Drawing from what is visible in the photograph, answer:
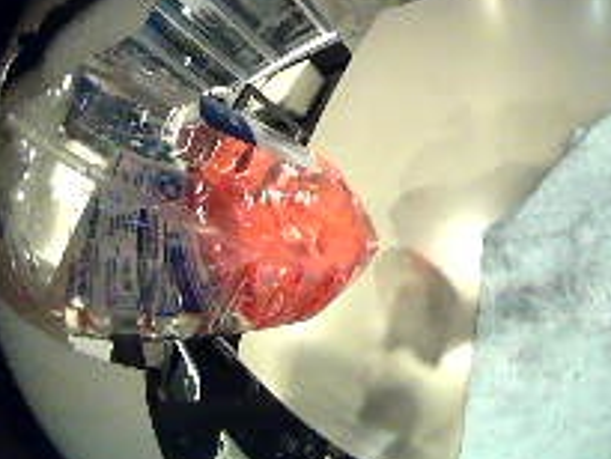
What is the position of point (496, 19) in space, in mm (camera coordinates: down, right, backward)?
(-420, 335, -208)

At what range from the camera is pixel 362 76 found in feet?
1.357

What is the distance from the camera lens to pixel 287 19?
212.2 cm

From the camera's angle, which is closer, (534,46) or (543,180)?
(543,180)

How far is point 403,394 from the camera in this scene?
0.186 m

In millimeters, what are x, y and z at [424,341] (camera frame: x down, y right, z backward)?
(115, 109, -189)

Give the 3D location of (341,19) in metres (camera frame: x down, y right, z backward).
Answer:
(-1.307, 0.114, -1.053)

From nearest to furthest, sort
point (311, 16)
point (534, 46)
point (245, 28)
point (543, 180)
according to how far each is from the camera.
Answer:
point (543, 180) → point (534, 46) → point (311, 16) → point (245, 28)

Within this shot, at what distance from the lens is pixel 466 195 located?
0.644 ft

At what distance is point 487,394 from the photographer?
12.7cm

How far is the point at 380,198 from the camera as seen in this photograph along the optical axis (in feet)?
0.924

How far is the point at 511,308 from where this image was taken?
0.422 ft

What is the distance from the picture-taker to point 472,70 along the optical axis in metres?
0.225

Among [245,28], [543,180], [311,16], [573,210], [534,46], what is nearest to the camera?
[573,210]

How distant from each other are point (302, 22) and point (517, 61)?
298.8 cm

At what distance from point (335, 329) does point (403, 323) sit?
9.1 centimetres

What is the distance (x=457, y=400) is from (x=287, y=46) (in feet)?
11.318

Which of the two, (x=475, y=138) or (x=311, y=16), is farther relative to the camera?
(x=311, y=16)

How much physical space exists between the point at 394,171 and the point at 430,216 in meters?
0.087

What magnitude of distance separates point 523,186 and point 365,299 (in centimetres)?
21.7

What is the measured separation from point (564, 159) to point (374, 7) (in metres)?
1.507

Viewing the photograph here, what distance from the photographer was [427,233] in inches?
8.64

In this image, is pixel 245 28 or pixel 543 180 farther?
pixel 245 28
